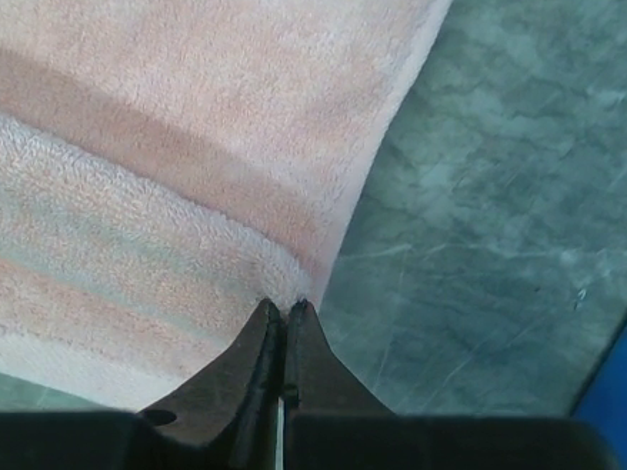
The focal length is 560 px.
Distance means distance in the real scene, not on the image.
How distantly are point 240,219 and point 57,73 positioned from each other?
77mm

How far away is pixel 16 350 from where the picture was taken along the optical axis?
0.629 feet

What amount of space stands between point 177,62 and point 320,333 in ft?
0.382

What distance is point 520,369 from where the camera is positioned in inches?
9.63

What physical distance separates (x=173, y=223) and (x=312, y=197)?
5.4cm

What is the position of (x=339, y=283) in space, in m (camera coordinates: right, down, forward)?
(0.010, 0.019, 0.219)

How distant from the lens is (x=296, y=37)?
0.192 m

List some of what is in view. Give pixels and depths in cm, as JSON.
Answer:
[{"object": "towel", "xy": [123, 90], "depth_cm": 18.8}]

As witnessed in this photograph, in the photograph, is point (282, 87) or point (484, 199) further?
point (484, 199)

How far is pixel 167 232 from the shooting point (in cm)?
17.4

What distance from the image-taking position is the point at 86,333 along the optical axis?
19.0 centimetres

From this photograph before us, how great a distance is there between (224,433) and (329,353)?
4.0 centimetres

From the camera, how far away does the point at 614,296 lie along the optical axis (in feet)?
0.807

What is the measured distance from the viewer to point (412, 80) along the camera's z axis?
20.2cm

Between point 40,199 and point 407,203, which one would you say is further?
point 407,203

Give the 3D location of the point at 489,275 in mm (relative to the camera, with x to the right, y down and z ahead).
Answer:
(72, 16, 231)

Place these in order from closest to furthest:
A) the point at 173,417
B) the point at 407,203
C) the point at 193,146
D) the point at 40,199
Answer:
the point at 173,417 < the point at 40,199 < the point at 193,146 < the point at 407,203

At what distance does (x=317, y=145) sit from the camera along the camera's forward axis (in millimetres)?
202
